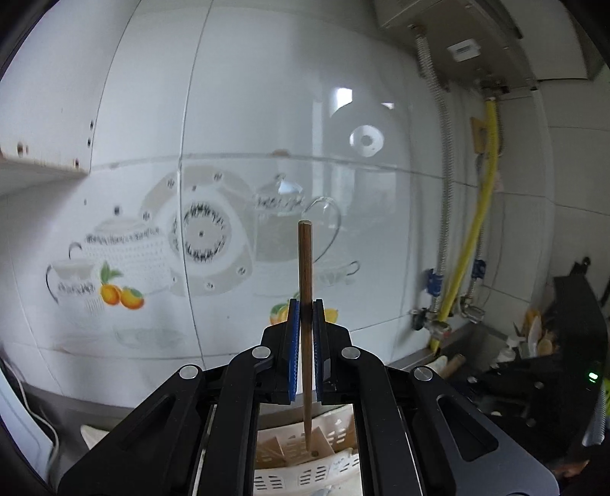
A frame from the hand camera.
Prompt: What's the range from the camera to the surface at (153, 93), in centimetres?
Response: 18.8 cm or so.

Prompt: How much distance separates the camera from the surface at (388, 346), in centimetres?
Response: Somewhere near 39.5 cm.

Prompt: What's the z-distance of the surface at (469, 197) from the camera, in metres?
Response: I'd say 0.415 m.

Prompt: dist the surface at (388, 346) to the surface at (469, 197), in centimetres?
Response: Roughly 35.6 cm.

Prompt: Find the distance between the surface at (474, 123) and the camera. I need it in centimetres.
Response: Depth: 39.0 cm.

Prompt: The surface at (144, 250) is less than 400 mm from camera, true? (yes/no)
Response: yes

